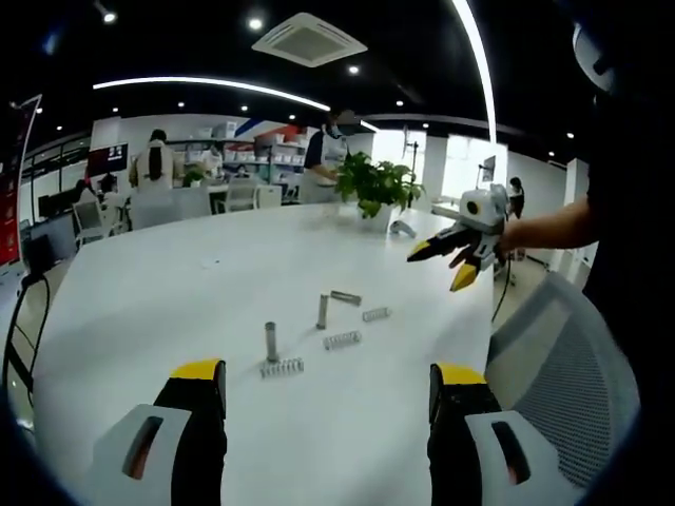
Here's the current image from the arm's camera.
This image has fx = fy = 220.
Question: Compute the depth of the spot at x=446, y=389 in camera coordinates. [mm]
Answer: 76 millimeters

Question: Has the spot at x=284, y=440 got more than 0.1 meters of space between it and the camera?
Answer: yes

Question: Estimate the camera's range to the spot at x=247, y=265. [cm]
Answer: 51.0 centimeters

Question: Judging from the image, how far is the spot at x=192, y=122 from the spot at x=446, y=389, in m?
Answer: 5.585 meters

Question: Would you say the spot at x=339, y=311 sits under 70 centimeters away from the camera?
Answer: yes

